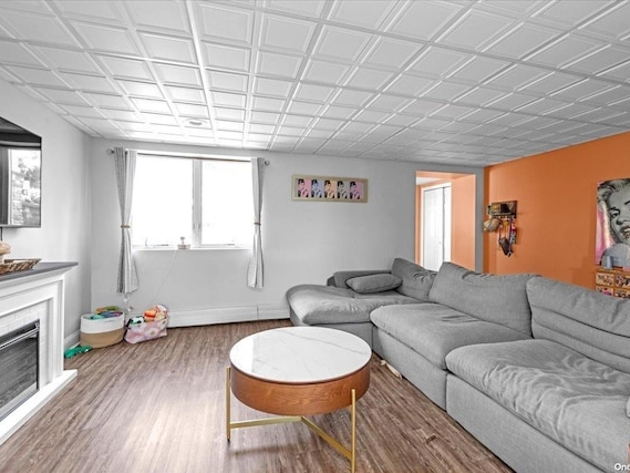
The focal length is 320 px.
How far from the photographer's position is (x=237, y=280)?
4.51 meters

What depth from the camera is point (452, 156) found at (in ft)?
15.9

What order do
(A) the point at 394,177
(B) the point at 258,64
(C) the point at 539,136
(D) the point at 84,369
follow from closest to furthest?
(B) the point at 258,64, (D) the point at 84,369, (C) the point at 539,136, (A) the point at 394,177

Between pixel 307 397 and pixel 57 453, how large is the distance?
1.49 m

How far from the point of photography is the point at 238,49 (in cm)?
199

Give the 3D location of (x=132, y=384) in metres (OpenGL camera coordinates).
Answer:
(-1.50, -1.22, -2.68)

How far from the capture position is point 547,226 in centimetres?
440

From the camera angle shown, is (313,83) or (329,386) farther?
(313,83)

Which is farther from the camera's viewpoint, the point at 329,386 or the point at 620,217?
the point at 620,217

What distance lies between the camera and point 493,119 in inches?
125

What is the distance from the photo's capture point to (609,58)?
2.01 meters

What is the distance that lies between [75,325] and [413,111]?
4.26m

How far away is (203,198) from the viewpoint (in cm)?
444

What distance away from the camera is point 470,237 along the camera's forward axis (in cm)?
566

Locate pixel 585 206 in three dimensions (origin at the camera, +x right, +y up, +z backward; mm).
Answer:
(3346, 371, -3903)

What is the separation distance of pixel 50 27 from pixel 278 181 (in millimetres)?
2990

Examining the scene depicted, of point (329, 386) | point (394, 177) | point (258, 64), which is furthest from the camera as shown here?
point (394, 177)

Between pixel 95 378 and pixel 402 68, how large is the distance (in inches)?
137

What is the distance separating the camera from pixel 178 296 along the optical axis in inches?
169

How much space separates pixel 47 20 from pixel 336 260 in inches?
154

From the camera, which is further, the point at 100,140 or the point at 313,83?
the point at 100,140

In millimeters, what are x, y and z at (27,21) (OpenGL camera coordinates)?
(-1540, 1151, -1760)

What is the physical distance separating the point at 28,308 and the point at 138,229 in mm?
2018
